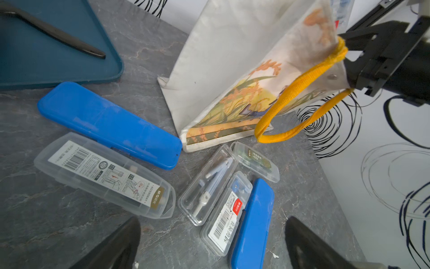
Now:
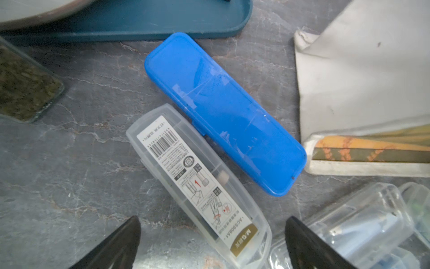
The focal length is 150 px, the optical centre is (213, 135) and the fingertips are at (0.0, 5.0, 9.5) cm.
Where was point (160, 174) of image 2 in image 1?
[80, 181]
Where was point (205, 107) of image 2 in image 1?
[106, 128]
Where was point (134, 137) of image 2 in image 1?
[45, 161]
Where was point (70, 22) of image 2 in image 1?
out of view
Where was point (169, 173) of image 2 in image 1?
[88, 177]
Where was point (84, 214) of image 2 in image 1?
out of view
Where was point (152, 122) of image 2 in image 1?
[61, 146]
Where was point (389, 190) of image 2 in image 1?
[225, 147]
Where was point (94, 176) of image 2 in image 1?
out of view
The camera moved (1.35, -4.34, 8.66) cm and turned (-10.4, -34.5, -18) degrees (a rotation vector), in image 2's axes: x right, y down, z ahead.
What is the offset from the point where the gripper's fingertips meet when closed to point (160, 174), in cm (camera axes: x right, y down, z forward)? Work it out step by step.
Same point in image 1: (80, 181)
Lens distortion: small
Without the rotation = (80, 181) rotated by (10.4, 34.5, 18) degrees = (193, 125)
Disparity in y = 125 - 174 = -49 px
Pixels from centre = 125 - 135 = -10 px
Depth = (focal length * move down - pixels from centre * move ahead) / disparity = (150 * (-4.34) - (-10) * 8.66) / (-49) = (-651 - (-86.6)) / (-49) = -564.4 / (-49) = 11.5 cm
Right of the camera ≈ -4.0 cm
Down from the camera ≈ 2.8 cm
From the fingertips = (right, down, depth) - fingertips = (-4.0, 2.8, 11.5) - (0.0, 5.0, 9.5) = (-4.0, -2.2, 2.0) cm
Between the fingers? no
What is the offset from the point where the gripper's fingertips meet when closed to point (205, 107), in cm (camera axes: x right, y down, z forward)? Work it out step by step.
Same point in image 1: (106, 128)
Lens distortion: small, but non-square pixels can throw off triangulation
Estimated depth ≈ 12.6 cm
Right of the camera ≈ -0.7 cm
Down from the camera ≈ -2.2 cm
From the fingertips = (right, down, depth) - fingertips = (-0.7, -2.2, 12.6) - (0.0, 5.0, 9.5) = (-0.7, -7.2, 3.1) cm
Between the fingers? no
